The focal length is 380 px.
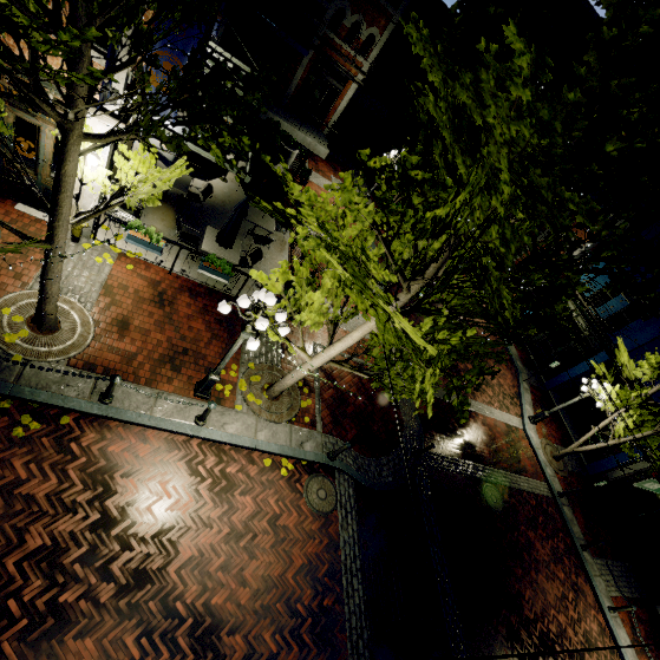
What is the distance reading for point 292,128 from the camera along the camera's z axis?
21.9 m

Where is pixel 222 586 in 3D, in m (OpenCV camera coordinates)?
(-2.08, 4.95, 7.00)

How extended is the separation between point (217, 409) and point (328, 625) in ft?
17.3

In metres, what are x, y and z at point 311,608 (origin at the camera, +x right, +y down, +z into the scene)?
(-0.40, 5.89, 7.68)

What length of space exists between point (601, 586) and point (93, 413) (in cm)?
1798

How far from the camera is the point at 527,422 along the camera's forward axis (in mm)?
18233

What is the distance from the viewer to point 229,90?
12.7 feet

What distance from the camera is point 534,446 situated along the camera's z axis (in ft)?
56.4

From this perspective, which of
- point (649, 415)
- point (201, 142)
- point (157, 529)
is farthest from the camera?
point (649, 415)

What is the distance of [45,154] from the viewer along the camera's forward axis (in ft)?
28.0

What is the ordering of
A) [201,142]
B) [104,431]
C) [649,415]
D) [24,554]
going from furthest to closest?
1. [649,415]
2. [104,431]
3. [24,554]
4. [201,142]

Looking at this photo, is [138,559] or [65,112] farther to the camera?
[138,559]

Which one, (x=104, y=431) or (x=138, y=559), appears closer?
(x=138, y=559)

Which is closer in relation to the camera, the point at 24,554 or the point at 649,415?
the point at 24,554

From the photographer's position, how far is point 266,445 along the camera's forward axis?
921cm

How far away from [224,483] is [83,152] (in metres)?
6.71

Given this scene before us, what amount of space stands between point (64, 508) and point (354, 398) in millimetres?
8010

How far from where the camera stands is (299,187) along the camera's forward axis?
4601 mm

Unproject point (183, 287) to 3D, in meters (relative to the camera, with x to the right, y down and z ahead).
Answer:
(-4.21, -1.19, 10.78)

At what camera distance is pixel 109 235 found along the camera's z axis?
33.8ft

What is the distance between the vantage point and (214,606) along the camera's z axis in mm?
6731

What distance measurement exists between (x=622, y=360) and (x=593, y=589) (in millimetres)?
9071

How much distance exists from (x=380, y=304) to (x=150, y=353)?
630cm
